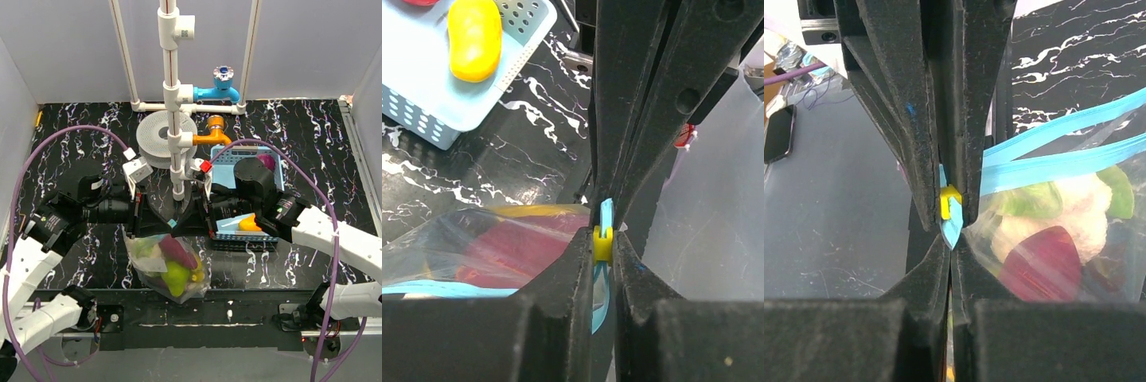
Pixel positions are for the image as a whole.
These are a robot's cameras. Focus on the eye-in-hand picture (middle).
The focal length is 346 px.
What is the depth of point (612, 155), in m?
0.135
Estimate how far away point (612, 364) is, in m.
0.426
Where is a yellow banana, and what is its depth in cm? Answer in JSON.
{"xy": [474, 35], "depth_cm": 38.4}
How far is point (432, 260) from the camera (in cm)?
34.2
